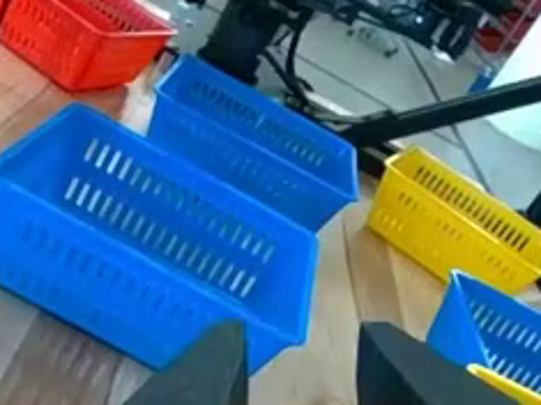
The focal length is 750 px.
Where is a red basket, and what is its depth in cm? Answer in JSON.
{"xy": [81, 28], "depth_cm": 54.0}
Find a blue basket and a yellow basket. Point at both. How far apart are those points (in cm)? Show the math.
Blue basket: at (229, 139), depth ≈ 49.6 cm
Yellow basket: at (454, 228), depth ≈ 62.5 cm
Difference across the image ≈ 19.5 cm
Depth difference = 62.5 - 49.6 = 12.9 cm
Total distance = √(difference across the image² + depth difference²) = √(19.5² + 12.9²) = 23.4 cm
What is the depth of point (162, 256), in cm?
42.9
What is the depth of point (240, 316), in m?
0.32
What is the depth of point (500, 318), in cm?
50.6
